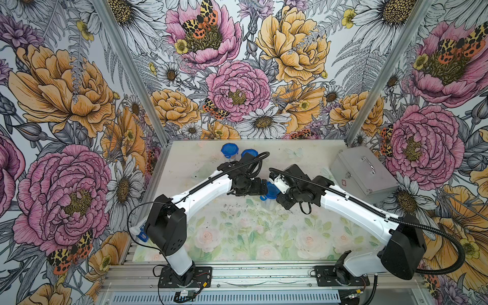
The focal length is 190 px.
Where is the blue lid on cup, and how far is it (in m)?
(229, 149), 1.009 m
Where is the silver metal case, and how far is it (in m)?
(358, 167), 0.914 m
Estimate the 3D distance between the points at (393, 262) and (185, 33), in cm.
103.5
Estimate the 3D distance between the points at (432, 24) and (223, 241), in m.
1.172
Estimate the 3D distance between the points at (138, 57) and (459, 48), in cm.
121.1
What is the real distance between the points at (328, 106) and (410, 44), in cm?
40.7
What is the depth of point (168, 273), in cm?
75.7
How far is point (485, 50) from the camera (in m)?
0.552
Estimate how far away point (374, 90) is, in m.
0.989
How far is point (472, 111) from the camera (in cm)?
58.5
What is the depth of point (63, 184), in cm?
58.7
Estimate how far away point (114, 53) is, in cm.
81.1
